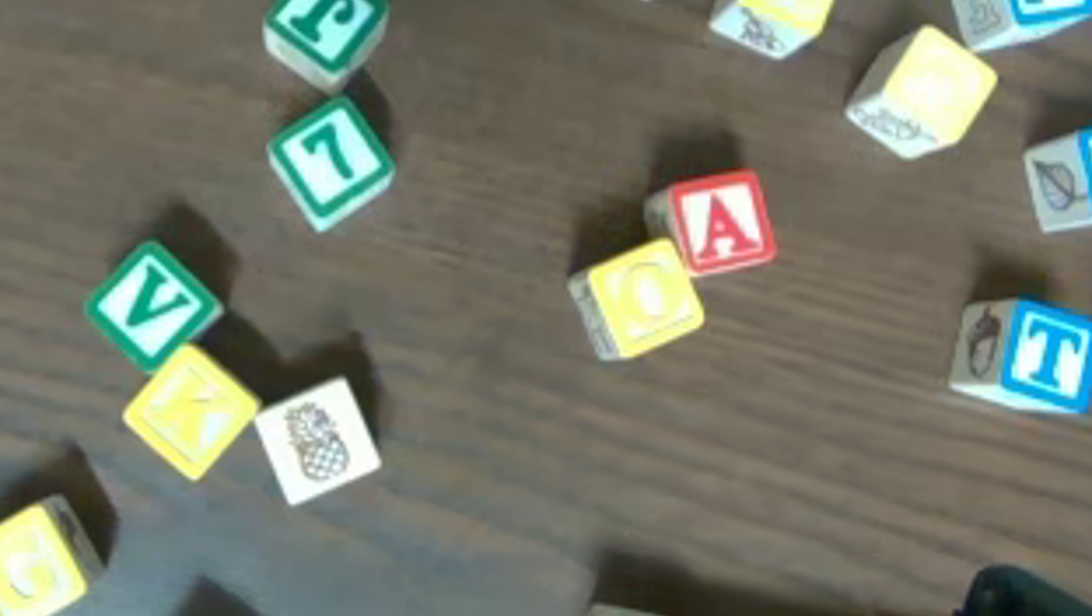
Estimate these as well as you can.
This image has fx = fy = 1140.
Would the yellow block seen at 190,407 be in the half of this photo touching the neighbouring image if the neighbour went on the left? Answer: Yes
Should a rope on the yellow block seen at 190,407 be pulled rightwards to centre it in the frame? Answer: Yes
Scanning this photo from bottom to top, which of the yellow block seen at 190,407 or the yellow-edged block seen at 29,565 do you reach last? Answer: The yellow block
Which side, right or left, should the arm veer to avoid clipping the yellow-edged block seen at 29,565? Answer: Right
